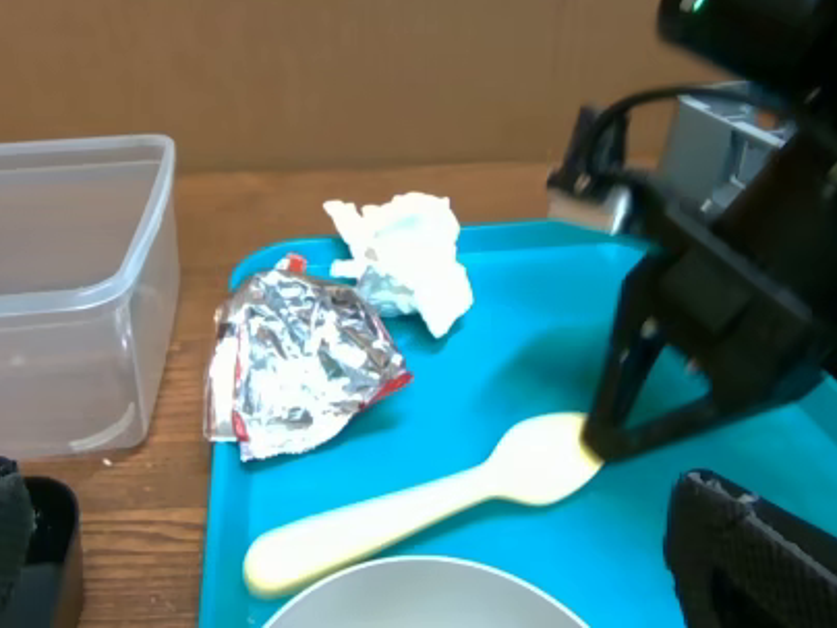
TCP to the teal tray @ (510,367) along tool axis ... 23.3 cm
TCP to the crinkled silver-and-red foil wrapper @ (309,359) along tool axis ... 19.6 cm
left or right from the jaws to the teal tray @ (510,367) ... right
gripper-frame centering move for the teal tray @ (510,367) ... right by 8.7 cm; down by 14.4 cm
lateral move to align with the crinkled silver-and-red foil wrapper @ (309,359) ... left by 2.0 cm
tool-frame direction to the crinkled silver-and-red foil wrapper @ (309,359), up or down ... down
